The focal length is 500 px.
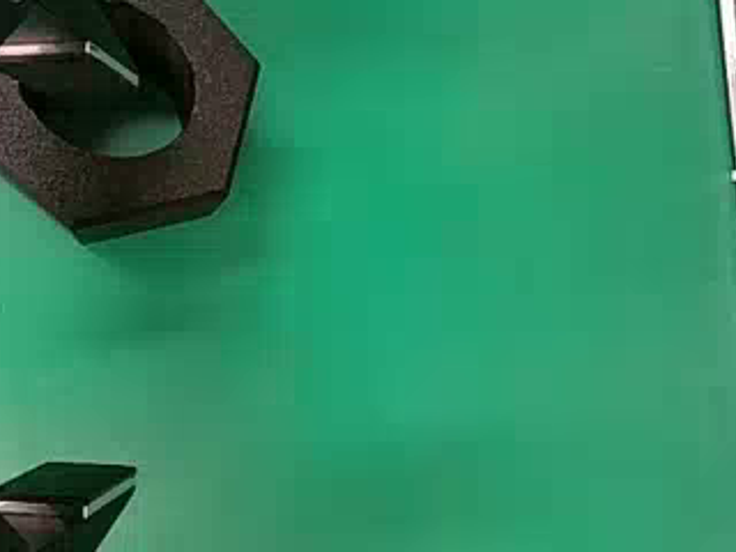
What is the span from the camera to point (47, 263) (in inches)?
7.99

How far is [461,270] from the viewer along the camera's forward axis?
0.284 meters

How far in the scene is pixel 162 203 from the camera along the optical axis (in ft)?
0.579

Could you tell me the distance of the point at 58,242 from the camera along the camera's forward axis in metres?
0.204

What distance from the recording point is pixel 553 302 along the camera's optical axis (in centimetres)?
30.9

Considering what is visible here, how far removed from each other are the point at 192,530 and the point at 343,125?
20.5 cm

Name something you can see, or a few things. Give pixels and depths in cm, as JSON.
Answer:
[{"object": "nut", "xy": [120, 192], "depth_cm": 17.1}]

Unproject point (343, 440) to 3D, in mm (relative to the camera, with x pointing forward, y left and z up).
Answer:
(251, 12, -83)

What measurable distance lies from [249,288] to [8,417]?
4.21 inches

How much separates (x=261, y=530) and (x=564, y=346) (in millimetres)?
207

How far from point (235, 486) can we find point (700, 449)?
1.099ft

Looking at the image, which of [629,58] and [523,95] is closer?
[523,95]

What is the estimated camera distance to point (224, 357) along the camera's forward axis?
0.751 feet

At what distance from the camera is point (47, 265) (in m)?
0.203

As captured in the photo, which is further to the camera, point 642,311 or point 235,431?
point 642,311

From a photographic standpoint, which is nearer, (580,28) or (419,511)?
(419,511)

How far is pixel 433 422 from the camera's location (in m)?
0.271

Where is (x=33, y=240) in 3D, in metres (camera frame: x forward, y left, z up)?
(0.201, 0.134, 0.014)
